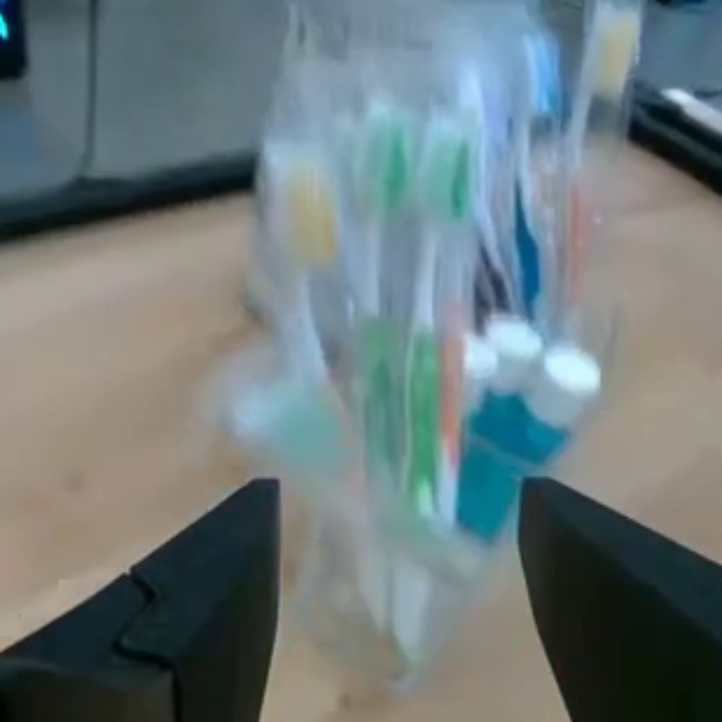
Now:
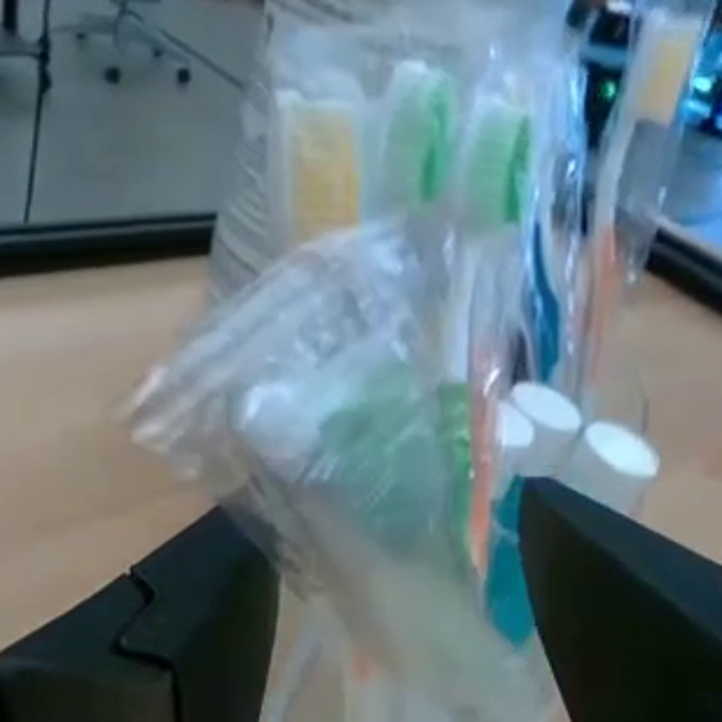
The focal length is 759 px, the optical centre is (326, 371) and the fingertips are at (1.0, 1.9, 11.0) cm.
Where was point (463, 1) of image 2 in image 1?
[431, 10]
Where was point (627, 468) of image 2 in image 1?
[575, 387]
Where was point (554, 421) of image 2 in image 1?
[520, 351]
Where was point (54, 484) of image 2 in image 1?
[145, 406]
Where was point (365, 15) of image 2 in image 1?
[350, 30]
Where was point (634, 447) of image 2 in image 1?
[585, 370]
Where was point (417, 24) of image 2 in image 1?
[384, 58]
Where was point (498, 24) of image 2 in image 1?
[463, 28]
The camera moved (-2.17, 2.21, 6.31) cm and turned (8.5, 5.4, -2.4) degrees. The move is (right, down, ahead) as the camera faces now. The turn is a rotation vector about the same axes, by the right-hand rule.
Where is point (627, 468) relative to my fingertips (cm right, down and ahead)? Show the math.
Match in image 1: (575, 387)
Lens distortion: small
With the camera's turn undone = (575, 387) rotated by (-8.5, -5.4, 2.4) degrees = (498, 508)
Shift in x = 498 - 627 = -129 px
Pixels from centre = 498 - 326 = 172 px
Depth = (focal length × move right - pixels from centre × move ahead) / shift = (759 × (-2.17) - 172 × 6.31) / (-129) = (-1647.03 - 1085.32) / (-129) = -2732.35 / (-129) = 21.2 cm
Right of the camera = (x - centre x) × depth / focal length = (627 - 326) × 21.2 / 759 = 8.4 cm
Down from the camera = (y - centre y) × depth / focal length = (468 - 371) × 21.2 / 759 = 2.7 cm
From the fingertips = (right, down, depth) - fingertips = (8.4, 2.7, 21.2) - (1.0, 1.9, 11.0) = (7.4, 0.8, 10.2) cm
Would closing now pinch that exact spot? no
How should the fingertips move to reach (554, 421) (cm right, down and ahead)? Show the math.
Match in image 1: (520, 351)
Lens distortion: small
With the camera's turn undone = (520, 351) rotated by (-8.5, -5.4, 2.4) degrees = (445, 470)
Shift in x = 445 - 554 = -109 px
Pixels from centre = 445 - 326 = 119 px
Depth = (focal length × move right - pixels from centre × move ahead) / shift = (759 × (-2.17) - 119 × 6.31) / (-109) = (-1647.03 - 750.89) / (-109) = -2397.92 / (-109) = 22.0 cm
Right of the camera = (x - centre x) × depth / focal length = (554 - 326) × 22.0 / 759 = 6.6 cm
Down from the camera = (y - centre y) × depth / focal length = (421 - 371) × 22.0 / 759 = 1.4 cm
From the fingertips = (right, down, depth) - fingertips = (6.6, 1.4, 22.0) - (1.0, 1.9, 11.0) = (5.6, -0.5, 11.0) cm
Would closing now pinch that exact spot? no
